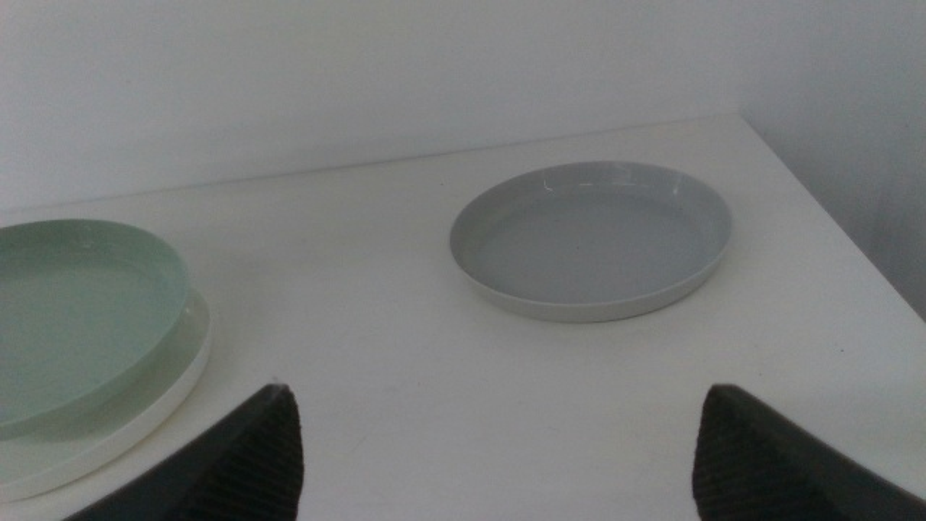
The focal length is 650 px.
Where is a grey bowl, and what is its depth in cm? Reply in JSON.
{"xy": [593, 238], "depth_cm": 45.2}
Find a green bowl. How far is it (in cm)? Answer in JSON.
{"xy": [71, 313], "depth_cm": 45.4}
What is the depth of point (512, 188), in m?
0.499
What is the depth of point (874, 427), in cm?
29.9
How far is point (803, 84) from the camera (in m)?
0.581
